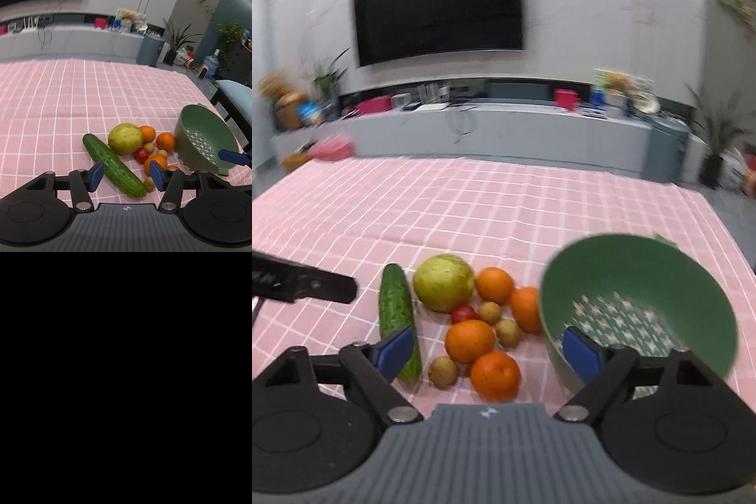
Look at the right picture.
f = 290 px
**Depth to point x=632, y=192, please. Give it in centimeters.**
53 centimeters

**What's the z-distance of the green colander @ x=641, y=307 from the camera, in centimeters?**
29 centimeters

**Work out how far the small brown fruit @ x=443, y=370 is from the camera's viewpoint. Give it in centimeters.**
23 centimeters

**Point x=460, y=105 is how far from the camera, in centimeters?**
160 centimeters

